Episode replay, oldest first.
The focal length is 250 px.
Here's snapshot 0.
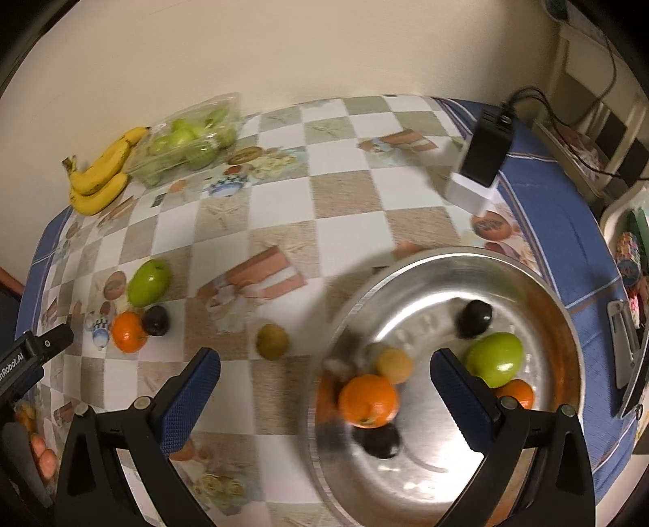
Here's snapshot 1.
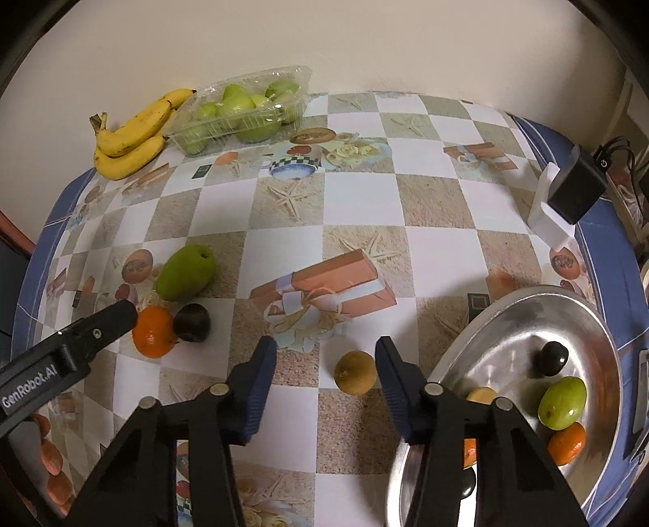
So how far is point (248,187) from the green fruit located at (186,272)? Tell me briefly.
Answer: approx 10.9 cm
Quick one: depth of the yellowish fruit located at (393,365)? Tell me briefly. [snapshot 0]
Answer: Approximately 15.3 cm.
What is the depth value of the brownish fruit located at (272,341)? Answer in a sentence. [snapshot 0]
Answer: The brownish fruit located at (272,341) sits about 16.6 cm away.
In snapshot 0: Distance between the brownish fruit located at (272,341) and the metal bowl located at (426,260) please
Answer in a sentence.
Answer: That's roughly 12.2 cm.
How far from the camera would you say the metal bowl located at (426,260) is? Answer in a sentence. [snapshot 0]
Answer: That's 16.6 cm.
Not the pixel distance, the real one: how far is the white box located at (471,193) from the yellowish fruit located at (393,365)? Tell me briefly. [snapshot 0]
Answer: About 17.5 cm apart.
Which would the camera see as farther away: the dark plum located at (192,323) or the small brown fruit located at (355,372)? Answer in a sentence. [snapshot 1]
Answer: It would be the dark plum.
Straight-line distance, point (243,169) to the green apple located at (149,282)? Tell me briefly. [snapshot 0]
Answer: Estimated: 17.2 cm.
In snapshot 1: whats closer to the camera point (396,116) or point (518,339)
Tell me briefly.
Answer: Closer: point (518,339)
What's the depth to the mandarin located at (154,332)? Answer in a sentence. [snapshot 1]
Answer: The depth is 14.3 cm.
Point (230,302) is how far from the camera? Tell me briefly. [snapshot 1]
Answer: Close to 18.1 cm.
